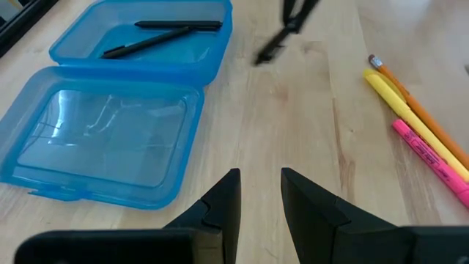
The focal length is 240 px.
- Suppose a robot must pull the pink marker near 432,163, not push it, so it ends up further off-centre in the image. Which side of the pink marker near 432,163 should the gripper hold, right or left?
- right
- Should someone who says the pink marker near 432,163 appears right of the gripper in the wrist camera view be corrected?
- no
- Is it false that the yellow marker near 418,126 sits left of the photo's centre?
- yes
